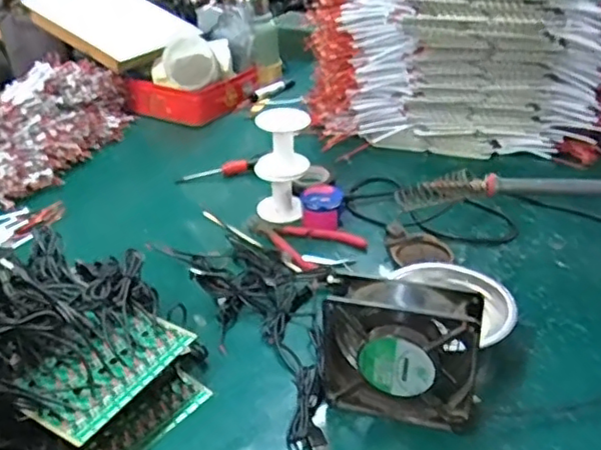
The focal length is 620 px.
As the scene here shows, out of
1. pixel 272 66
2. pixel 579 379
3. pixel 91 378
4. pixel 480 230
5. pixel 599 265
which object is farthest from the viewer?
pixel 272 66

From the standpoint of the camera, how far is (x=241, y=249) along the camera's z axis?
2.429ft

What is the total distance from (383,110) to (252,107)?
27.2cm

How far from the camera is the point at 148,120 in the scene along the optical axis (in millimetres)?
1086

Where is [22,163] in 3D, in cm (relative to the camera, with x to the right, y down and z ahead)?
(-40.4, -9.0, 88.3)

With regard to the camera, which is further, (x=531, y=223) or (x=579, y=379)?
(x=531, y=223)

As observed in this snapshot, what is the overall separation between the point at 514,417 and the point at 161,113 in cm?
78.3

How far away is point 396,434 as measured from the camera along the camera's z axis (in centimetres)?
51.9

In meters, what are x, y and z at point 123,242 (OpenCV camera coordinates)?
(-0.224, 0.022, 0.776)

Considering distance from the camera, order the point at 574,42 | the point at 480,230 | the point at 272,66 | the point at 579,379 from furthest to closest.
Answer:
the point at 272,66 → the point at 574,42 → the point at 480,230 → the point at 579,379

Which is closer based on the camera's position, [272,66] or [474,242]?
[474,242]

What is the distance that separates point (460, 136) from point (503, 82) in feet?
0.31

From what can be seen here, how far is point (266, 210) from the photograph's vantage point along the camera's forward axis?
824mm

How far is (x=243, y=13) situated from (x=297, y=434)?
834 millimetres

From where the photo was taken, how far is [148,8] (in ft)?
3.77

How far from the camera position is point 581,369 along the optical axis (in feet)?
1.88

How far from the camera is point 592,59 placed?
86.8 cm

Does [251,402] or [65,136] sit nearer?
[251,402]

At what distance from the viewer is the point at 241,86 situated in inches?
45.35

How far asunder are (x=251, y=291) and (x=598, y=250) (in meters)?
0.39

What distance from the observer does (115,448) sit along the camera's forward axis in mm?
508

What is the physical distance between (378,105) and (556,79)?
25.0 centimetres

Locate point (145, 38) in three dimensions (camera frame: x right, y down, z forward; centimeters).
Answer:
(-27.3, -32.9, 108.1)
